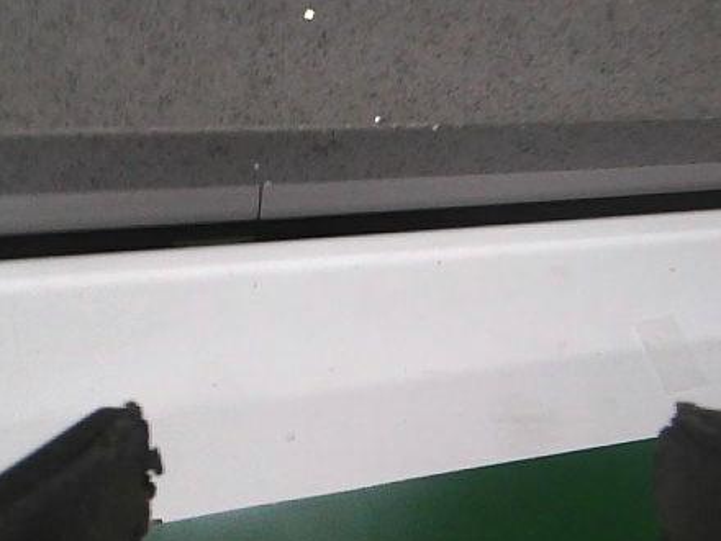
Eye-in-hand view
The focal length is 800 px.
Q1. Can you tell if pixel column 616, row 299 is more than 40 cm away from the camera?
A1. Yes.

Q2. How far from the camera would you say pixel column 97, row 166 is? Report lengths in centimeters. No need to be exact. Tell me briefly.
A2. Along the camera's viewing axis, pixel column 97, row 166 is 38 cm out.

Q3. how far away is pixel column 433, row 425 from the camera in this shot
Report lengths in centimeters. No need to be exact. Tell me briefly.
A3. In this image, the depth of pixel column 433, row 425 is roughly 41 cm.

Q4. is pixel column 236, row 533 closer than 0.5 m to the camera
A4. Yes.

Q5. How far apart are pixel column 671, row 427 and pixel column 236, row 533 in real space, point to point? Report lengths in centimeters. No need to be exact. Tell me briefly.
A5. The straight-line distance between pixel column 671, row 427 and pixel column 236, row 533 is 23 cm.

